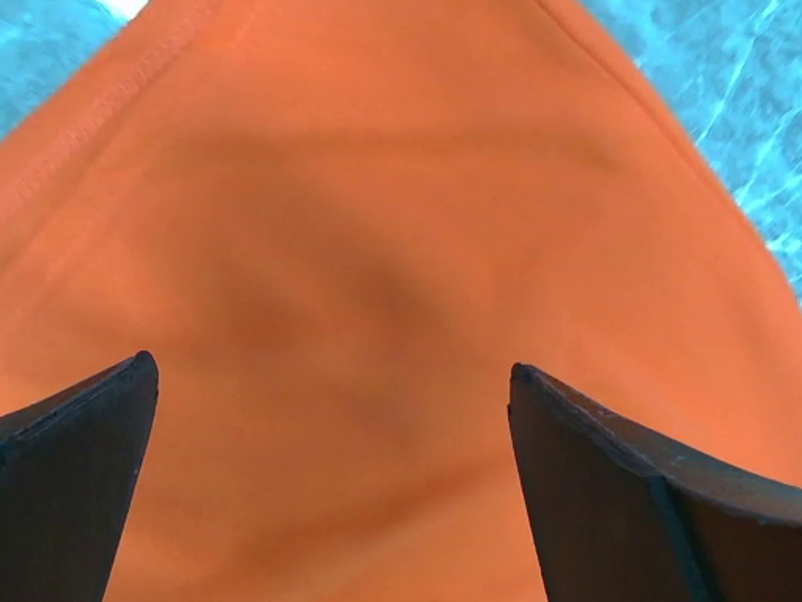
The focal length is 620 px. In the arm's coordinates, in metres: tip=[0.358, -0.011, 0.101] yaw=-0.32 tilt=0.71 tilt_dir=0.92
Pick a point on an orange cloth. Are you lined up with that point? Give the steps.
Orange cloth: pixel (365, 172)
Going straight down, the gripper lands at: (279, 299)
Error right in the image: about 0.033 m
Error up in the image: about 0.048 m
Image right, in the arm's axes = (cos(yaw), sin(yaw)) = (cos(-0.32), sin(-0.32)) = (0.949, -0.315)
Image up, in the arm's axes = (-sin(yaw), cos(yaw)) = (0.315, 0.949)
Move = error right * image right + error up * image up = 0.033 * (0.949, -0.315) + 0.048 * (0.315, 0.949) = (0.046, 0.035) m
Target = tip + move = (0.358, -0.011) + (0.046, 0.035) = (0.404, 0.024) m
Length of the move = sqrt(0.046^2 + 0.035^2) = 0.058 m
Lined up (within 0.02 m)? 0.058 >= 0.02, so no
